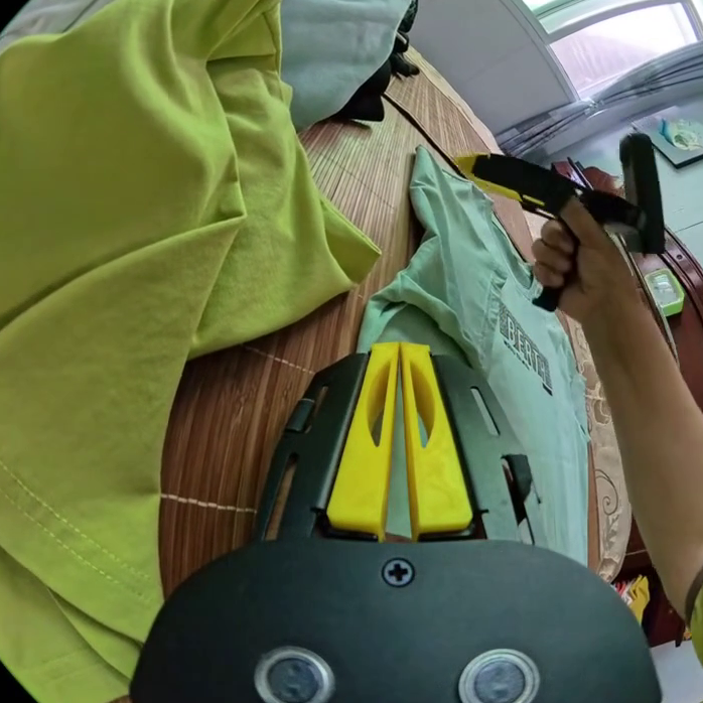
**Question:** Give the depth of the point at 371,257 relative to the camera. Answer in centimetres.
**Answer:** 19.5 centimetres

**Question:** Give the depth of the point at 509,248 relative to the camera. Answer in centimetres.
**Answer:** 51.5 centimetres

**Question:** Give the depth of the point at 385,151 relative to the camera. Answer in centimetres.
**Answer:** 32.0 centimetres

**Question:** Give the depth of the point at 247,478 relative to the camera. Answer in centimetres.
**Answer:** 13.1 centimetres

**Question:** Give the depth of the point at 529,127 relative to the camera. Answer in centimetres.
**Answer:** 155.1 centimetres

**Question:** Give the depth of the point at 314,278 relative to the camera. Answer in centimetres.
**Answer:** 16.4 centimetres

